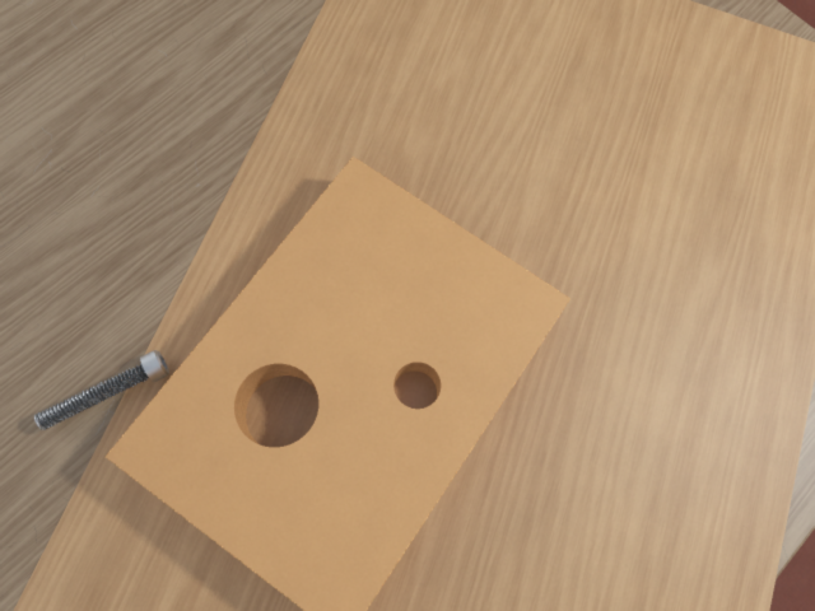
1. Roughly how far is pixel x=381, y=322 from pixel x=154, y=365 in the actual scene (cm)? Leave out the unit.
12.0
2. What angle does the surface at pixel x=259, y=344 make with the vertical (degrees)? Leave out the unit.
90
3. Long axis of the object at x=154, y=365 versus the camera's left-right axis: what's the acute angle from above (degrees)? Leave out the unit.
29
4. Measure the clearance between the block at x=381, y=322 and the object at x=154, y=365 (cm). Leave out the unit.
1.0
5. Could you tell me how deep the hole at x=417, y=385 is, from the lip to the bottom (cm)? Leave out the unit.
2.3
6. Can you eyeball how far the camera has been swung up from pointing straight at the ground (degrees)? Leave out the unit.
17
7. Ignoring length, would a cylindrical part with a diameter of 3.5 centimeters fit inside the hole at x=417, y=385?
no
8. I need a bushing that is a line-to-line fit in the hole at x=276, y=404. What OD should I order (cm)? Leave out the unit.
4.1
